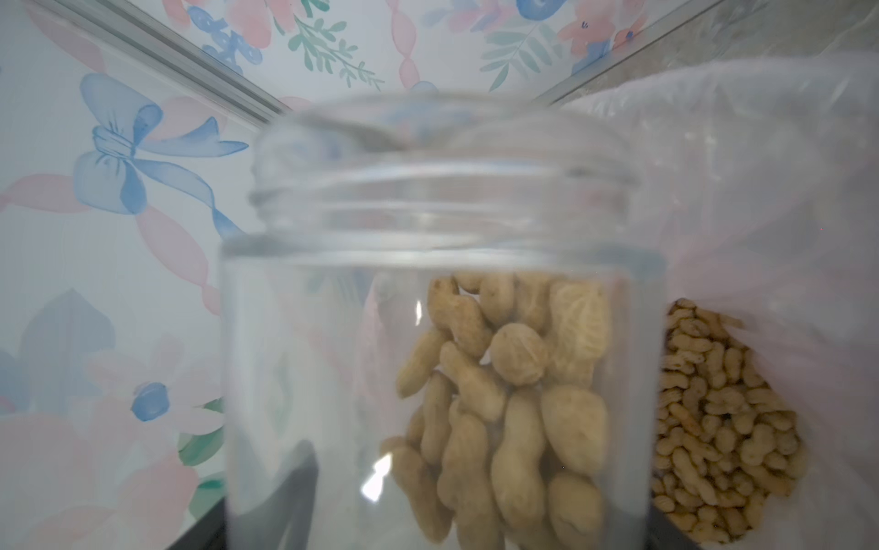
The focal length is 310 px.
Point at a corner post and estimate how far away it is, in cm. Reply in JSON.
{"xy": [214, 71], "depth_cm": 39.0}
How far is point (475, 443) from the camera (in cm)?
6.7
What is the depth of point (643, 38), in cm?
39.0
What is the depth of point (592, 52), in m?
0.420
